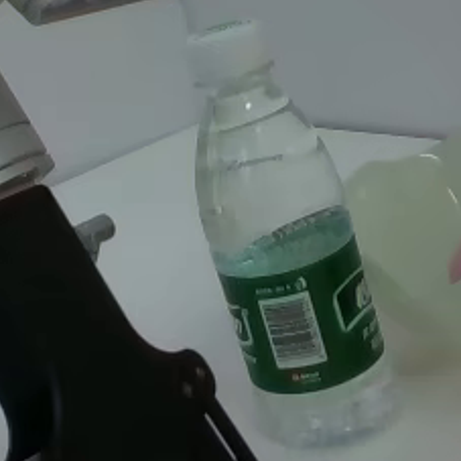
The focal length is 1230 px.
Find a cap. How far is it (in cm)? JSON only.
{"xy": [228, 51], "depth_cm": 47.7}
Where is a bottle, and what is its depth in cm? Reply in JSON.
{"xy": [273, 214], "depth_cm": 48.5}
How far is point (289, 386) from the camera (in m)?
0.500
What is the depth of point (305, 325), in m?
0.488
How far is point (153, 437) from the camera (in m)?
0.360
